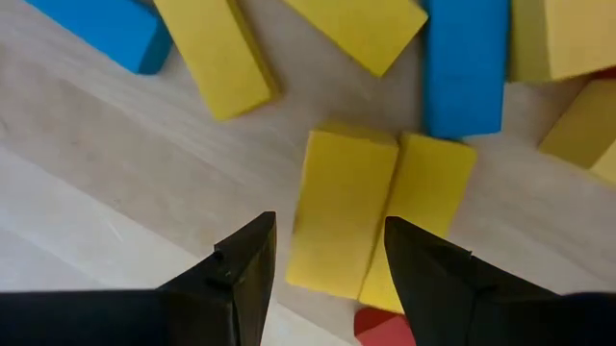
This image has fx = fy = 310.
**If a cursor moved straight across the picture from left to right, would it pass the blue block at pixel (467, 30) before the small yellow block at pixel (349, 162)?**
no

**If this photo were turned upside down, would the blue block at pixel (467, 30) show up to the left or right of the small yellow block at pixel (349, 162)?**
left

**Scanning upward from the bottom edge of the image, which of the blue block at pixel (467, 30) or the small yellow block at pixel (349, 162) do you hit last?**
the blue block

